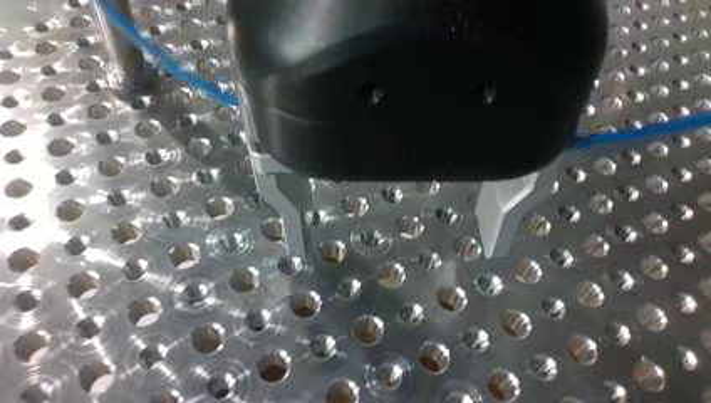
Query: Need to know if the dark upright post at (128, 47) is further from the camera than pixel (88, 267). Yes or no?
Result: yes
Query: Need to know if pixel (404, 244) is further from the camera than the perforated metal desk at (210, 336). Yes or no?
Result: yes
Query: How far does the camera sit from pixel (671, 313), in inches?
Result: 6.4 inches
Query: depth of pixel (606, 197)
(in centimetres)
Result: 18.8 centimetres
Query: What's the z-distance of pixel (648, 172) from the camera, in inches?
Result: 7.8 inches
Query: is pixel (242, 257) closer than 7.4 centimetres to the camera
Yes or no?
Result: no
